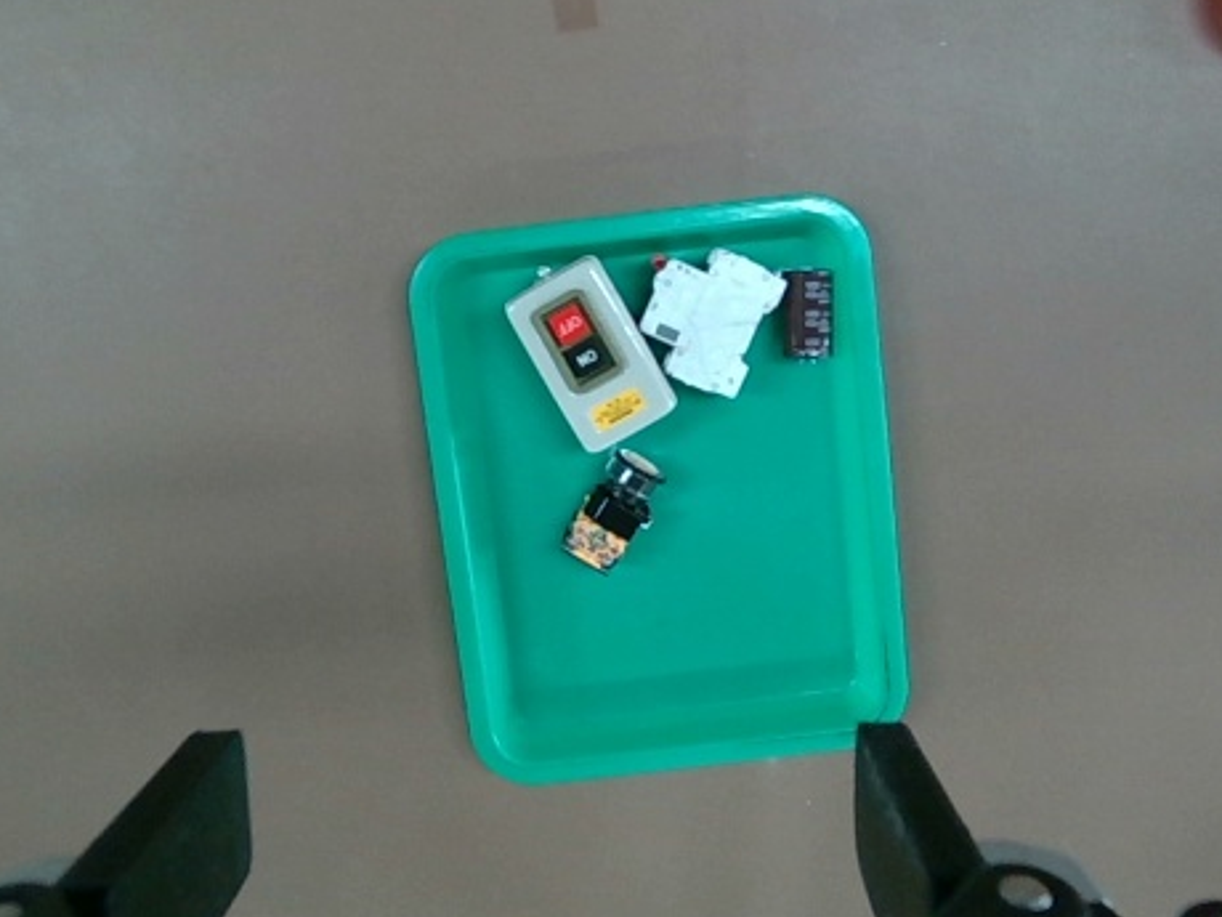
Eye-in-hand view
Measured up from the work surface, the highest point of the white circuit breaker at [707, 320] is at 3 cm.
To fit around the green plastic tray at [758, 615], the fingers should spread 27 cm.
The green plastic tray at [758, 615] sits 63 cm from the camera.
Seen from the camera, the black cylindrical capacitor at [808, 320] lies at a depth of 59 cm.
